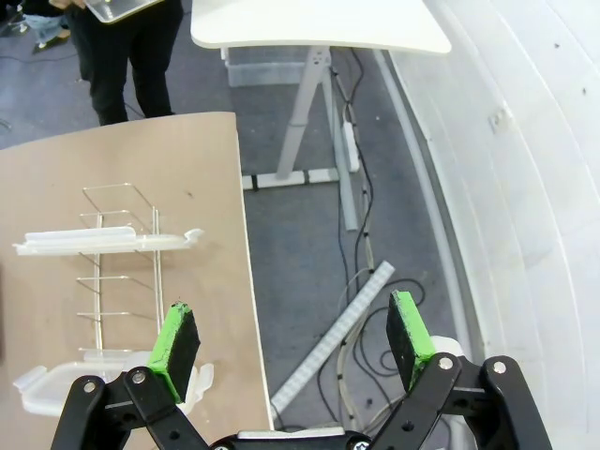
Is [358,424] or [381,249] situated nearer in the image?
[358,424]

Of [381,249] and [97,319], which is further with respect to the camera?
[381,249]

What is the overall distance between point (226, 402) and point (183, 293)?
0.507 feet

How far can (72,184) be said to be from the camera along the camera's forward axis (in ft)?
1.47

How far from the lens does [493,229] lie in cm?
135.9

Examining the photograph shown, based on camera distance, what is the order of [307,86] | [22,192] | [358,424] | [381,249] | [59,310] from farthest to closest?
[381,249] → [358,424] → [307,86] → [22,192] → [59,310]

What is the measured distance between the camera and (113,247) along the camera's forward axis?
301 millimetres

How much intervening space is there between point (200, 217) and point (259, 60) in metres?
1.70

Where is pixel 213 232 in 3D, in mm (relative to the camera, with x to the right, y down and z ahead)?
(-128, 3, 468)

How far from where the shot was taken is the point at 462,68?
1.33 m

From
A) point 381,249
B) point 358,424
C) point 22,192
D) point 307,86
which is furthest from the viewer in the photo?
point 381,249

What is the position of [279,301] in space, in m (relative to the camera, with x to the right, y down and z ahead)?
(-0.107, 0.318, 1.499)

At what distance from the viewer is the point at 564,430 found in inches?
35.11

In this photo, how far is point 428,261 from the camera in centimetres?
166.2

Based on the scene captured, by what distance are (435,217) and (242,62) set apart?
141.8 cm

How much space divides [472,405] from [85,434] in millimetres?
108

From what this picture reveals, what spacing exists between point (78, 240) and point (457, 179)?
1.63m

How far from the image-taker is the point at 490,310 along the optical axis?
4.613ft

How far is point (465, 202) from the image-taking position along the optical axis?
152.6cm

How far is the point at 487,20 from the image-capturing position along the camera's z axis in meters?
1.07

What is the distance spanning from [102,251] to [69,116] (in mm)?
1700

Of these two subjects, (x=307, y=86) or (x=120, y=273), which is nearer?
(x=120, y=273)

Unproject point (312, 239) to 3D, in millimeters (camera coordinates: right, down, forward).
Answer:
(42, 43, 1614)
